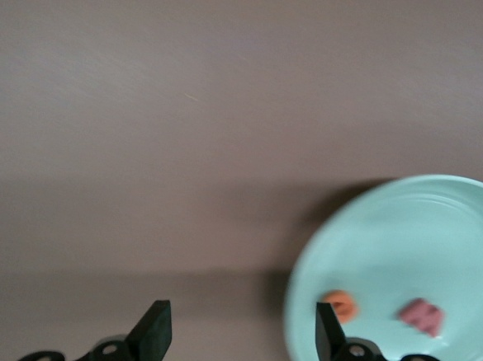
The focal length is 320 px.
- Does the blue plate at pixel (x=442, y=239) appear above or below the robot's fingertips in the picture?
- Above.
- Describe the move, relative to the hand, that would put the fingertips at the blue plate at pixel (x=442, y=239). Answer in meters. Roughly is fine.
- Right: 0.15 meters / up: 0.02 meters / forward: 0.08 meters.
